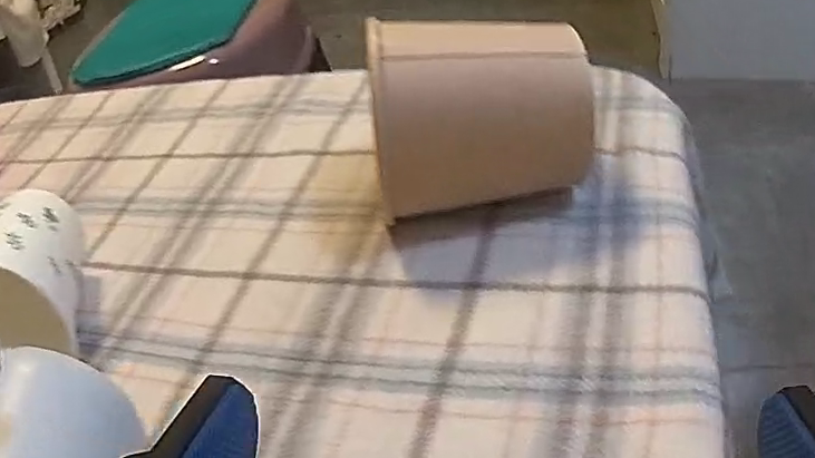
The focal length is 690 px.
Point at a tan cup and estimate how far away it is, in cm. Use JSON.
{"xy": [483, 109], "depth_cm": 26.4}
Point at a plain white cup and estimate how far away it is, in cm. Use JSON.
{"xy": [30, 447], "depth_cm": 14.7}
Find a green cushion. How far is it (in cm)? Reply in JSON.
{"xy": [191, 13], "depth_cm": 68.7}
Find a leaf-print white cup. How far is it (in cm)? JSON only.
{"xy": [11, 275], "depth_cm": 20.5}
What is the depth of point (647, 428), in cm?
21.3
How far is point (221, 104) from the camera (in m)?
0.415
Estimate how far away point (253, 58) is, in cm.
64.0
